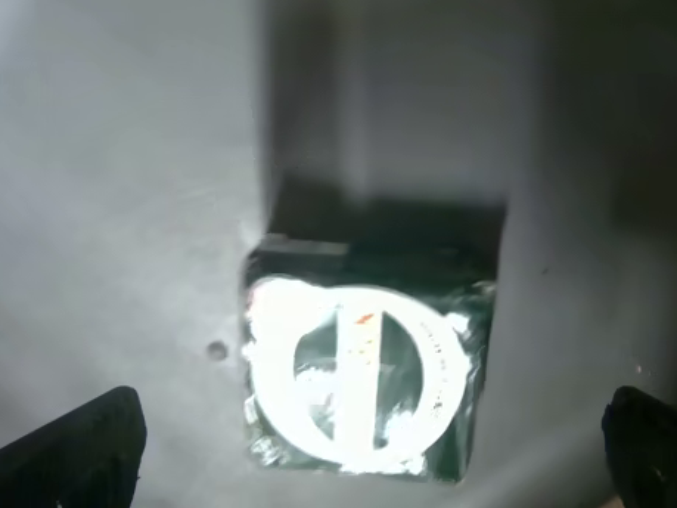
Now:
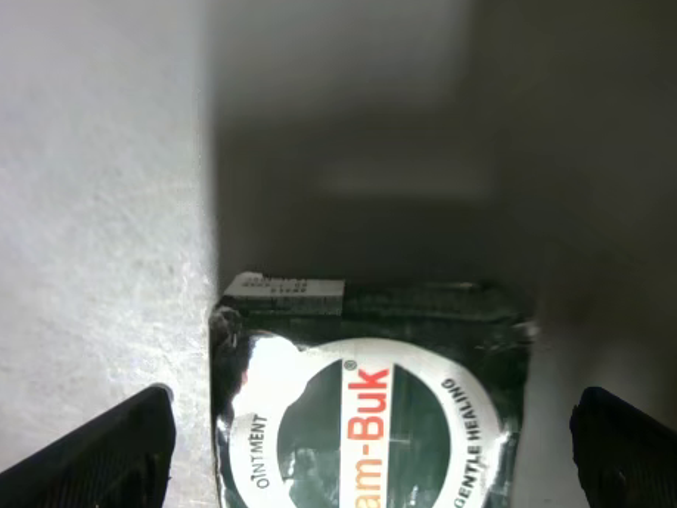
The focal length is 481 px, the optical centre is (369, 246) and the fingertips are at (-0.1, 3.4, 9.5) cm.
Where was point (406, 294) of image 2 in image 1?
[396, 254]
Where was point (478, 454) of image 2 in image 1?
[446, 382]
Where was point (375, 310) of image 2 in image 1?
[370, 265]
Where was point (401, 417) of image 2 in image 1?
[388, 350]
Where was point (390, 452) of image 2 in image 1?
[378, 377]
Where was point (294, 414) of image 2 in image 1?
[305, 342]
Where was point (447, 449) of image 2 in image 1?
[421, 377]
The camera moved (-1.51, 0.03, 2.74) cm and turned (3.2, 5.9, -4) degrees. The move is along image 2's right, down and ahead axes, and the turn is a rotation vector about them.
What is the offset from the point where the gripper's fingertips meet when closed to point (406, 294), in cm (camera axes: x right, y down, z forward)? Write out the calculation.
In image 1: (396, 254)
Lens distortion: small
Corrected for the turn = (396, 254) rotated by (-3.2, -5.9, 4) degrees = (345, 281)
Disparity in x = 345 - 406 = -61 px
Pixels from centre = 345 - 369 = -24 px
Depth = (focal length × move right - pixels from centre × move ahead) / disparity = (481 × (-1.51) - (-24) × 2.74) / (-61) = (-726.31 - (-65.76)) / (-61) = -660.55 / (-61) = 10.8 cm
Right of the camera = (x - centre x) × depth / focal length = (406 - 369) × 10.8 / 481 = 0.8 cm
Down from the camera = (y - centre y) × depth / focal length = (294 - 246) × 10.8 / 481 = 1.1 cm
Offset = (right, down, depth) - fingertips = (0.8, 1.1, 10.8) - (-0.1, 3.4, 9.5) = (0.9, -2.3, 1.3) cm
Between the fingers? no
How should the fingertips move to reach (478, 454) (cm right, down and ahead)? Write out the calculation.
In image 1: (446, 382)
Lens distortion: small
Corrected for the turn = (446, 382) rotated by (-3.2, -5.9, 4) degrees = (386, 413)
Disparity in x = 386 - 478 = -92 px
Pixels from centre = 386 - 369 = 17 px
Depth = (focal length × move right - pixels from centre × move ahead) / disparity = (481 × (-1.51) - 17 × 2.74) / (-92) = (-726.31 - 46.58) / (-92) = -772.89 / (-92) = 8.4 cm
Right of the camera = (x - centre x) × depth / focal length = (478 - 369) × 8.4 / 481 = 1.9 cm
Down from the camera = (y - centre y) × depth / focal length = (454 - 246) × 8.4 / 481 = 3.6 cm
Offset = (right, down, depth) - fingertips = (1.9, 3.6, 8.4) - (-0.1, 3.4, 9.5) = (2.0, 0.2, -1.1) cm
Between the fingers? maybe
